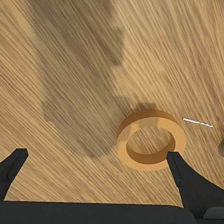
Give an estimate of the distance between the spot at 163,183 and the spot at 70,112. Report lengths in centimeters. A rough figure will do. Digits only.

23

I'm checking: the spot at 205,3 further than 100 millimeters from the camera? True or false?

true

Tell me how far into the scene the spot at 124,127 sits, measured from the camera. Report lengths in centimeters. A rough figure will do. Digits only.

25

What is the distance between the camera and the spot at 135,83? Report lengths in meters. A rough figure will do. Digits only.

0.24

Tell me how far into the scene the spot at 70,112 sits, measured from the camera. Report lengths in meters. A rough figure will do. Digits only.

0.26

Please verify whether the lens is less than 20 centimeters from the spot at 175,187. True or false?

false

